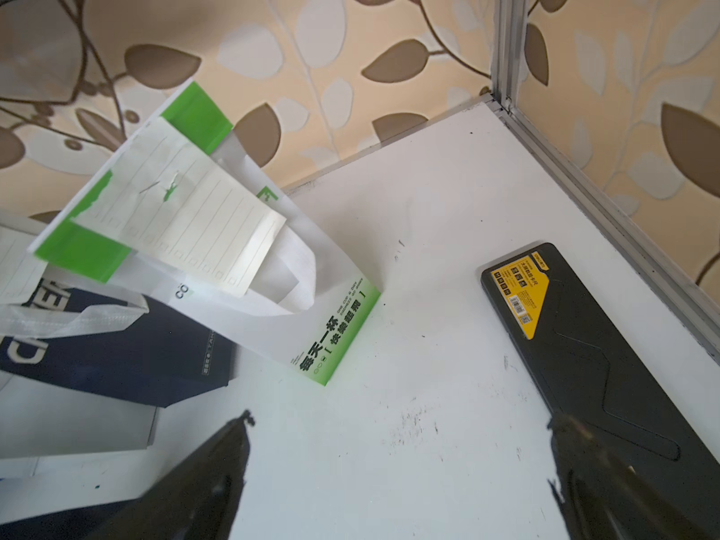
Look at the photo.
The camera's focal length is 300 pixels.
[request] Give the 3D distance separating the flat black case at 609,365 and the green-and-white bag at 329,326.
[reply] 10.7 inches
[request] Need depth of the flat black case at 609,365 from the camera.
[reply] 9.9 inches
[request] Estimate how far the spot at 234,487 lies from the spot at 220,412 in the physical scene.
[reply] 13.7 inches
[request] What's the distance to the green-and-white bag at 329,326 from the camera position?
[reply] 13.1 inches
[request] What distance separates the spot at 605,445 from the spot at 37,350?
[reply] 19.4 inches
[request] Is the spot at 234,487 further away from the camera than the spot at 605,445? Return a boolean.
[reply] false
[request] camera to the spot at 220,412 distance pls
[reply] 15.8 inches
